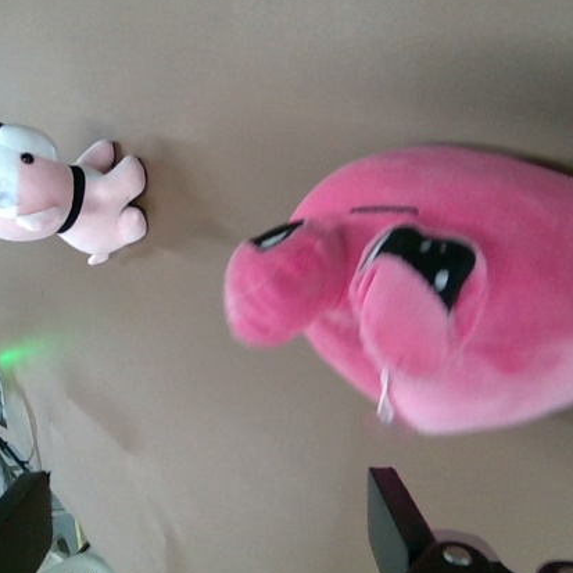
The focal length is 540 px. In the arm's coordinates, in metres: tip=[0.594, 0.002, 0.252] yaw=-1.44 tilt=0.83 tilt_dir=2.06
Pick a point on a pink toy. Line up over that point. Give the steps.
Pink toy: pixel (480, 290)
Spot straight below the gripper: (375, 367)
Error right in the image ≈ 0.029 m
Error up in the image ≈ 0.036 m
Image right, in the arm's axes = (cos(yaw), sin(yaw)) = (cos(-1.44), sin(-1.44)) = (0.130, -0.991)
Image up, in the arm's axes = (-sin(yaw), cos(yaw)) = (0.991, 0.130)
Move = error right × image right + error up × image up = 0.029 × (0.130, -0.991) + 0.036 × (0.991, 0.130) = (0.039, -0.024) m
New position = tip + move = (0.594, 0.002) + (0.039, -0.024) = (0.633, -0.022) m
Distance to move = √(0.039² + (-0.024)²) = 0.046 m
Lined up before the move (within 0.02 m)? 0.046 ≥ 0.02, so no
